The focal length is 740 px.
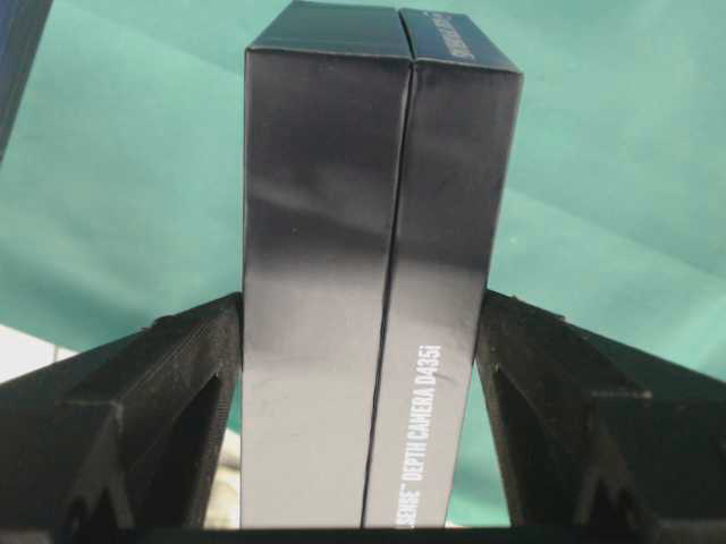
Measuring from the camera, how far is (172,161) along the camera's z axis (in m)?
0.476

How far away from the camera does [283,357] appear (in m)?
0.148

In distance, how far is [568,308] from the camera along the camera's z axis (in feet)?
1.566

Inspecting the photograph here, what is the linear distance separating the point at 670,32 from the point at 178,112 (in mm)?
300

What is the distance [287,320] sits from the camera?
5.63 inches

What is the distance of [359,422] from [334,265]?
4.0 cm

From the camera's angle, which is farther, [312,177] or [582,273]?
[582,273]

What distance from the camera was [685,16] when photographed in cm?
42.3

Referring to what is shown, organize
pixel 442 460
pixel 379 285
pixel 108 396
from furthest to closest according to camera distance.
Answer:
pixel 442 460
pixel 379 285
pixel 108 396

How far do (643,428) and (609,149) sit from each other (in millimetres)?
394

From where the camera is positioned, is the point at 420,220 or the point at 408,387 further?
the point at 408,387

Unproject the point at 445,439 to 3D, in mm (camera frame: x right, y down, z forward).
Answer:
(19, 34, 161)

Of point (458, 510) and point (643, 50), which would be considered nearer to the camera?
point (643, 50)

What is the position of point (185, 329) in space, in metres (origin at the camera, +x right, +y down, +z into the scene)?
(-0.029, 0.008, 0.125)

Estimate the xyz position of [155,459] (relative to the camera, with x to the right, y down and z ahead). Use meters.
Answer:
(-0.034, 0.030, 0.124)

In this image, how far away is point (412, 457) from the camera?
16.4 cm

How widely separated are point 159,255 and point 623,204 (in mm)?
301

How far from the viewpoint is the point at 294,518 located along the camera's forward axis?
168 mm

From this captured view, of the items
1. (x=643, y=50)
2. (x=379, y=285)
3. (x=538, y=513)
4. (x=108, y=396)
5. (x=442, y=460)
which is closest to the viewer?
(x=108, y=396)

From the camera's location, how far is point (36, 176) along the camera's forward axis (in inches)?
19.21

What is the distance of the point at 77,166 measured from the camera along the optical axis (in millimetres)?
483

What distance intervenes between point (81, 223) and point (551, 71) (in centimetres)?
31.8

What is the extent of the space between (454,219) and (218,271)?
37.8cm
